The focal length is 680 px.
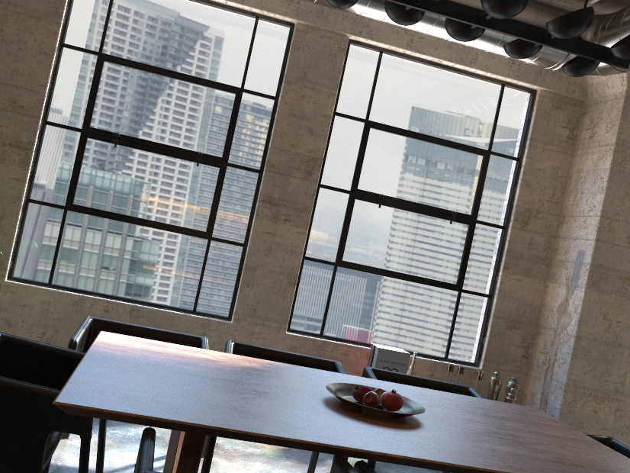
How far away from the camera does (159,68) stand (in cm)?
542

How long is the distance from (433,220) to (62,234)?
10.2 feet

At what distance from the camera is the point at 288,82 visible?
5571mm

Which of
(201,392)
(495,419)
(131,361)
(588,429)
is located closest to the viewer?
(201,392)

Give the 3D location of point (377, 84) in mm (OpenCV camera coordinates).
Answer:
(539, -1304, 5796)

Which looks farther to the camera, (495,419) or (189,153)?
(189,153)

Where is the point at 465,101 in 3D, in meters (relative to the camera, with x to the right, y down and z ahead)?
(1.32, -1.19, 5.96)

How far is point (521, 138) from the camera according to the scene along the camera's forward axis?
6.07 metres

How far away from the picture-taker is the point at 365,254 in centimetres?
582

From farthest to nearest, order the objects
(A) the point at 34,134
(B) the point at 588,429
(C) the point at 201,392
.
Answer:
1. (B) the point at 588,429
2. (A) the point at 34,134
3. (C) the point at 201,392

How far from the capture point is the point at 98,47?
17.5ft

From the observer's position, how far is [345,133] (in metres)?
5.75

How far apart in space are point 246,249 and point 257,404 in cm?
309

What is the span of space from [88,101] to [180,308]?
5.94 feet

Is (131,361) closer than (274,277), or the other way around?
(131,361)

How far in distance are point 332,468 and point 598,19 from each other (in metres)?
4.37

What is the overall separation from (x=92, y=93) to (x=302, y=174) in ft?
5.88

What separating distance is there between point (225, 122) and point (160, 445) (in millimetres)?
2638

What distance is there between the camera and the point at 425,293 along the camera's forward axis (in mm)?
5944

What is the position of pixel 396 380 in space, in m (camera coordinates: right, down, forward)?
(0.50, 0.87, 4.11)

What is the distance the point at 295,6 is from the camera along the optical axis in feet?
18.0

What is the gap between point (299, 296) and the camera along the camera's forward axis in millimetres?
5718
